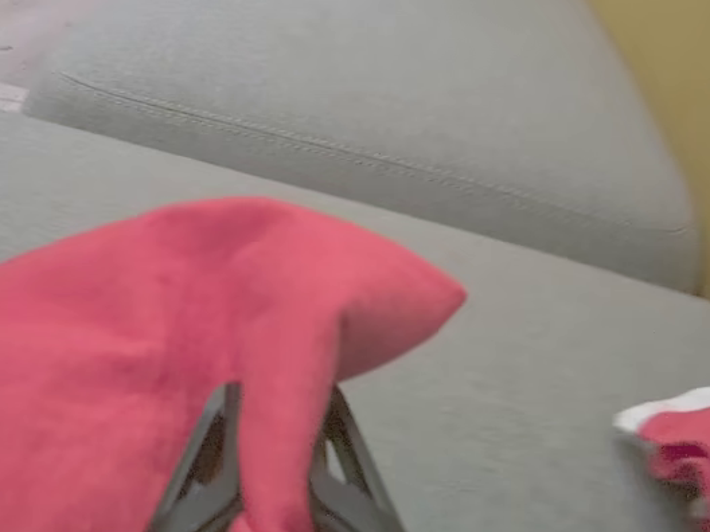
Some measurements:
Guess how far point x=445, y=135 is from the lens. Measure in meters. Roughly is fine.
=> 0.52 m.
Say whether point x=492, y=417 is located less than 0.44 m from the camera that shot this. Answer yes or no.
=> Yes.
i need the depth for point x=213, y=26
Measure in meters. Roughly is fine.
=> 0.56 m.
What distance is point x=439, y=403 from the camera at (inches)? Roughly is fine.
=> 9 in.
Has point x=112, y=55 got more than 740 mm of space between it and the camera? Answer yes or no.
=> No.
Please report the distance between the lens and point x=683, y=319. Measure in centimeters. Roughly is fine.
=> 35 cm.
